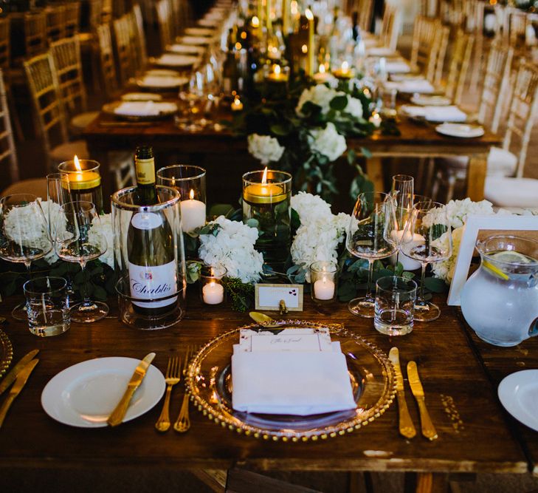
The scene depth at the clear glass charger plate at (292, 426) is 1.32 m.
The scene depth at the small white side plate at (99, 391) is 1.38 m.
The scene depth at the wine bottle at (150, 245) is 1.57 m.
The scene depth at the cylindrical glass vase at (149, 259) is 1.56 m.
The scene depth at the wine glass at (370, 240) is 1.62 m.
The scene depth at the white folded napkin at (291, 383) is 1.39 m.
The actual distance between the cylindrical glass vase at (149, 259) and the white folded napkin at (291, 383) is close to 0.34 m.
